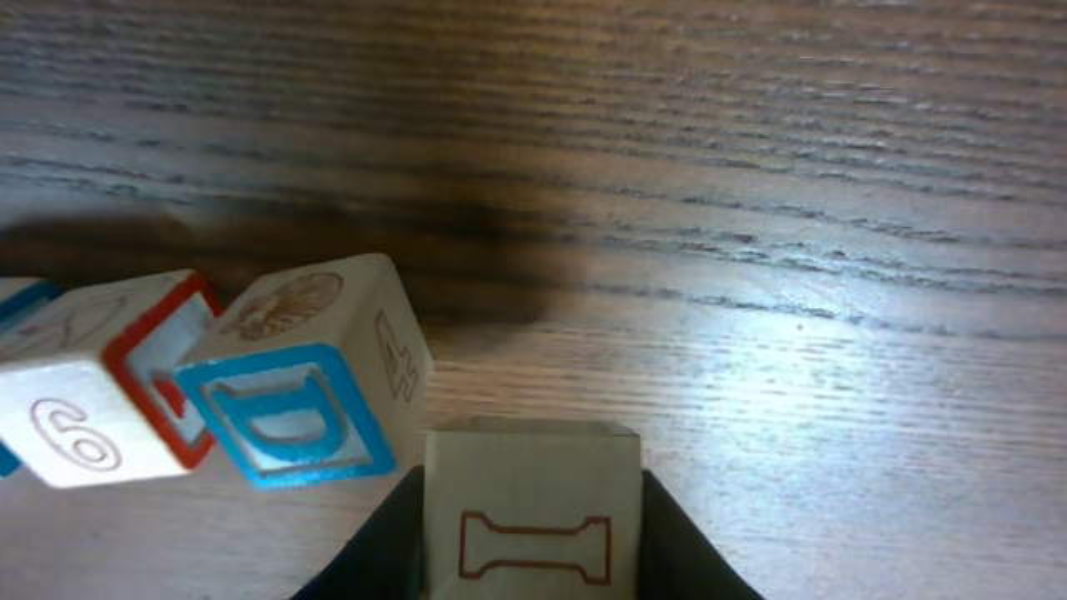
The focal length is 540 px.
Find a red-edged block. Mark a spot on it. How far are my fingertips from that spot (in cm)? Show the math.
Where the fingertips would meet: pixel (527, 497), depth ≈ 9.5 cm
Red-edged block: pixel (99, 415), depth ≈ 9.0 cm
Ahead = object depth − fingertip depth = 9.0 − 9.5 = -0.5 cm
Right of the fingertips ≈ -7.2 cm
Down from the fingertips ≈ -1.5 cm
Distance = √(ahead² + right² + down²) = √((-0.5)² + (-7.2)² + (-1.5)²) = 7.4 cm
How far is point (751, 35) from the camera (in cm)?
8.3
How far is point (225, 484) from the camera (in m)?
0.14
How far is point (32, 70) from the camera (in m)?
0.09
